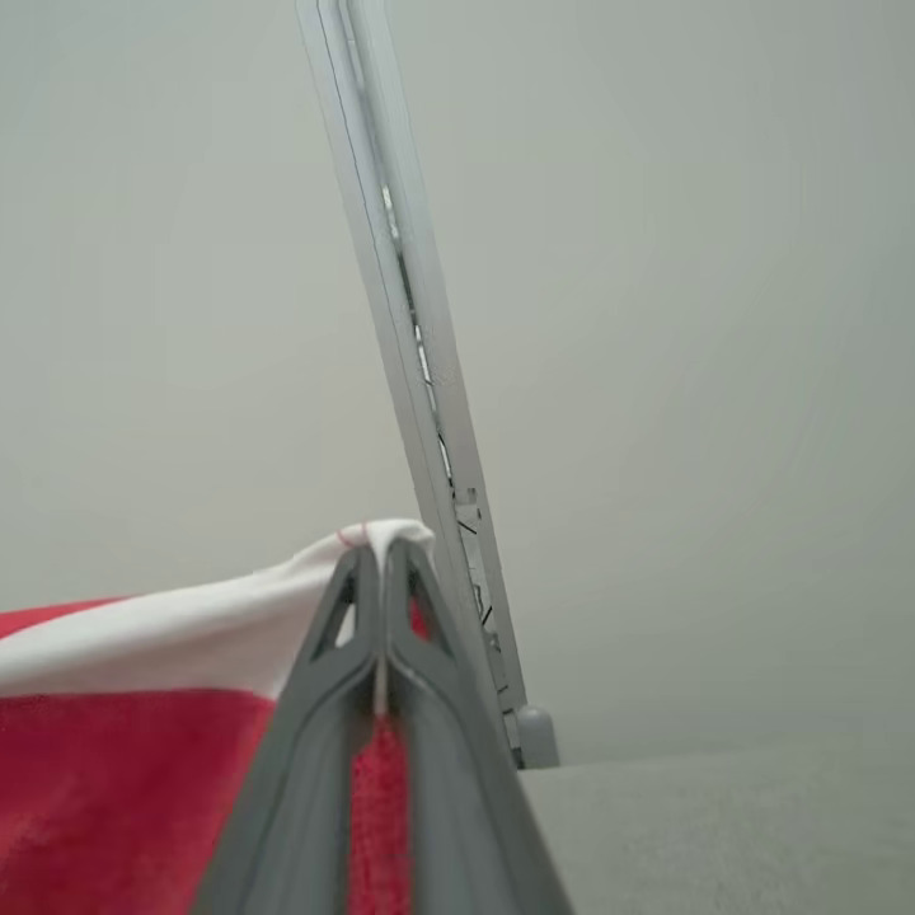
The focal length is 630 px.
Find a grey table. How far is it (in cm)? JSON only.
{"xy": [831, 815], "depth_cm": 32.5}
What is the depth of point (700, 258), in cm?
50.9
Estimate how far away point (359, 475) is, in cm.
61.7
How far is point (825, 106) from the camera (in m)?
0.466
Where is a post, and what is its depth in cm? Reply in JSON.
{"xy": [412, 381], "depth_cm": 58.4}
